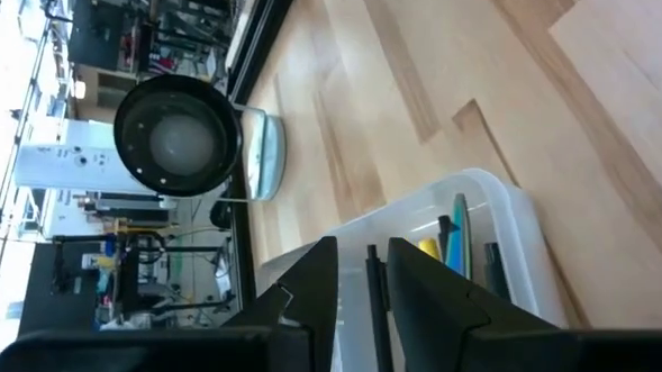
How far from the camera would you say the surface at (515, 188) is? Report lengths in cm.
15.8 centimeters.
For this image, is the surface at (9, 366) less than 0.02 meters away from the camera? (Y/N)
N.
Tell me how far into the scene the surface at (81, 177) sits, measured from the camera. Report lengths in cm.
377.2 centimeters.
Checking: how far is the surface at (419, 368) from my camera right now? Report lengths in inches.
3.2 inches.
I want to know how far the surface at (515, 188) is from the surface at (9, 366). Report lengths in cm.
16.6 centimeters.
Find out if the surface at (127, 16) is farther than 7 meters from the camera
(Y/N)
N.
